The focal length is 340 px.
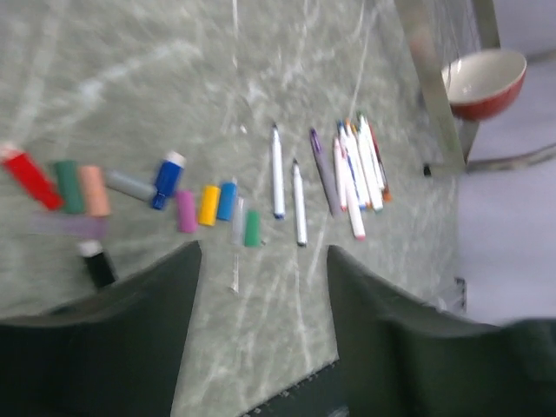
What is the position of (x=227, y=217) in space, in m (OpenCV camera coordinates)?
(-0.040, 0.006, 0.271)

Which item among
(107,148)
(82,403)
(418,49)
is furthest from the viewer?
(418,49)

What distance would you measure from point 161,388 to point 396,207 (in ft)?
1.526

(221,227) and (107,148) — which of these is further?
(221,227)

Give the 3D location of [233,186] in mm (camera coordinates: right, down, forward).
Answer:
(-35, -20, 275)

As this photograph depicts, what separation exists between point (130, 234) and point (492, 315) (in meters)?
0.781

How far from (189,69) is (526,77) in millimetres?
712

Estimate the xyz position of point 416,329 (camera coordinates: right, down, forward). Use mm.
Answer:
(26, 22, 63)

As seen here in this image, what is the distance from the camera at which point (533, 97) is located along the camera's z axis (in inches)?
25.96

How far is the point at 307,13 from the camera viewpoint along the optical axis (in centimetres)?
34.5

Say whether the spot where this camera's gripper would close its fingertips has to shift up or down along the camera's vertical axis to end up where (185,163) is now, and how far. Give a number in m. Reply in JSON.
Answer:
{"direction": "up", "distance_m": 0.053}

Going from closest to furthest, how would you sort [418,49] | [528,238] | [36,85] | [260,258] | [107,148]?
[36,85] < [107,148] < [260,258] < [418,49] < [528,238]

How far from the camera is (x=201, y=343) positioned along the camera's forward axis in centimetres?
27.2

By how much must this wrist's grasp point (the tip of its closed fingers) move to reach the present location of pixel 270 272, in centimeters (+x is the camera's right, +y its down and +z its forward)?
(0.0, 4.1, 17.4)

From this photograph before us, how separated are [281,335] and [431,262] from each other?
0.397m

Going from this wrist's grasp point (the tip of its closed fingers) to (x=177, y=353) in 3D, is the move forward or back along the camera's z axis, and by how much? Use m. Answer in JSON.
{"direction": "back", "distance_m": 0.038}

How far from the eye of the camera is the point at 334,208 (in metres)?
0.386

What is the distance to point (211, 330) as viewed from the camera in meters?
0.278

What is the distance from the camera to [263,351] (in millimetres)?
321

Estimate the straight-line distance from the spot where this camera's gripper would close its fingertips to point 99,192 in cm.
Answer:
11.7

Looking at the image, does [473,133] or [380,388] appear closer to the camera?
[380,388]

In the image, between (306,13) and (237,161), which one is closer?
(237,161)

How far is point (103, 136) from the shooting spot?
0.698 feet

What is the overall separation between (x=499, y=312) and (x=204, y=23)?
2.578 feet

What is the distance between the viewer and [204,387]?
0.903ft

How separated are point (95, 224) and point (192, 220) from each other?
0.211 feet

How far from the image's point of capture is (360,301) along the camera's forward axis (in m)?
0.088
